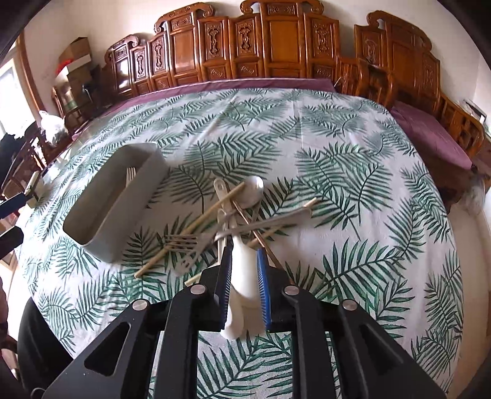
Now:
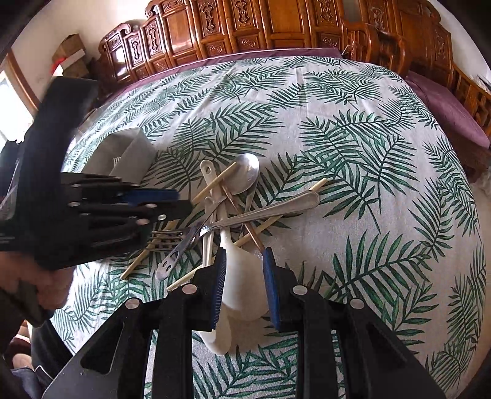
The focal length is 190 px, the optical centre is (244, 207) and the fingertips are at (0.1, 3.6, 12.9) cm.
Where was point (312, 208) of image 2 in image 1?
[306, 220]
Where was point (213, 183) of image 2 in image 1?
[224, 198]
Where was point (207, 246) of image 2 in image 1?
[221, 248]
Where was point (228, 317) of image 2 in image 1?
[241, 305]
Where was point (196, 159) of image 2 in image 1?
[207, 177]
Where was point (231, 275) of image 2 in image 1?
[244, 270]
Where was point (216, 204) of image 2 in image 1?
[228, 215]
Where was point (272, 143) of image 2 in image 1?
[272, 169]
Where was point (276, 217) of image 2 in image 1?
[278, 226]
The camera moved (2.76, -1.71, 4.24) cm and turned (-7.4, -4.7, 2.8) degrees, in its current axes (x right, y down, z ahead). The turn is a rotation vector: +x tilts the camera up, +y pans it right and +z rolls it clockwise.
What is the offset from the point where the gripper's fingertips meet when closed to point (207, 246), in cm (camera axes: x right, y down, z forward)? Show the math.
Same point in image 1: (221, 248)
Lens distortion: small
Without the rotation = (221, 248) rotated by (7.4, 4.7, -2.8) degrees = (238, 223)
Disparity in x = 238 - 207 = 31 px
Pixels from centre = 238 - 244 = -6 px
Depth = (focal length · move right - pixels from centre · move ahead) / disparity = (190 · 2.76 - (-6) · 4.24) / 31 = (524.4 - (-25.44)) / 31 = 549.84 / 31 = 17.7 cm
Right of the camera ≈ -3.6 cm
Down from the camera ≈ 3.7 cm
From the fingertips = (right, down, depth) - fingertips = (-3.6, 3.7, 17.7) - (0.1, 3.6, 12.9) = (-3.7, 0.1, 4.8) cm
Would closing now pinch that exact spot? no
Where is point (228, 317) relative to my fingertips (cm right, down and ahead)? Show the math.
Same point in image 1: (241, 305)
Lens distortion: too large to triangulate
Depth by eye ≈ 13.2 cm
Right of the camera ≈ -1.2 cm
Down from the camera ≈ 8.8 cm
From the fingertips = (right, down, depth) - fingertips = (-1.2, 8.8, 13.2) - (0.1, 3.6, 12.9) = (-1.3, 5.2, 0.3) cm
Would closing now pinch that exact spot? no
